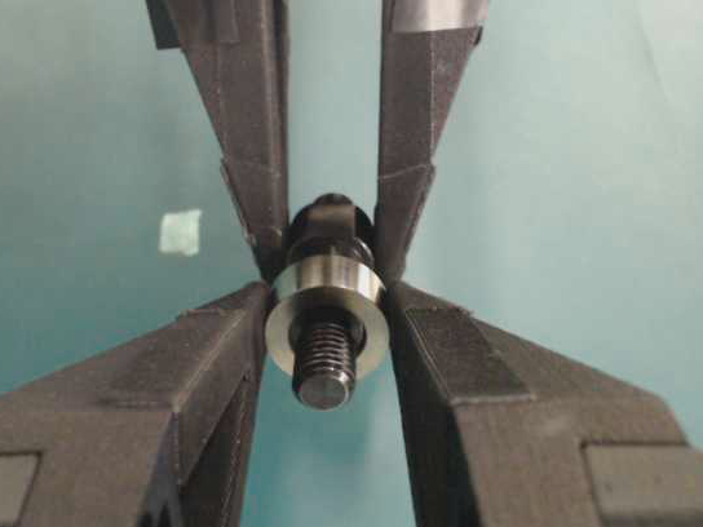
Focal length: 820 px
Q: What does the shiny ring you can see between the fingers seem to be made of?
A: Metal
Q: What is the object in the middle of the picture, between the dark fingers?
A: A threaded bolt with a ring around it
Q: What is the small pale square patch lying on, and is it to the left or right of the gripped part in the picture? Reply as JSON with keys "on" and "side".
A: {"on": "blue-green surface", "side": "left"}
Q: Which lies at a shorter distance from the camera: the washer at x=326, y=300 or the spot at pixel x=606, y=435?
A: the spot at pixel x=606, y=435
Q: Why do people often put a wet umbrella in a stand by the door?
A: So it doesn't drip on the floor
